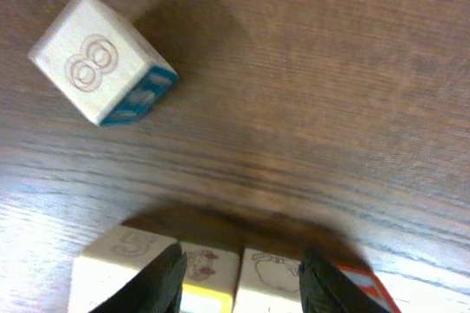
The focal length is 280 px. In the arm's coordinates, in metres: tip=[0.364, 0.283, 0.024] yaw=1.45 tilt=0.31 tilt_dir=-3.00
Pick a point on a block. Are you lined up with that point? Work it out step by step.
Block: pixel (92, 55)
Spot straight below the gripper: (246, 225)
Error right in the picture: about -0.047 m
Error up in the picture: about 0.067 m
Picture right, in the arm's axes = (cos(yaw), sin(yaw)) = (cos(1.45), sin(1.45)) = (0.121, 0.993)
Picture up, in the arm's axes = (-sin(yaw), cos(yaw)) = (-0.993, 0.121)
Move = error right * picture right + error up * picture up = -0.047 * (0.121, 0.993) + 0.067 * (-0.993, 0.121) = (-0.072, -0.039) m
Target = tip + move = (0.364, 0.283) + (-0.072, -0.039) = (0.292, 0.244) m
Distance to move = sqrt((-0.072)^2 + (-0.039)^2) = 0.082 m
Lined up (within 0.02 m)? 0.082 >= 0.02, so no
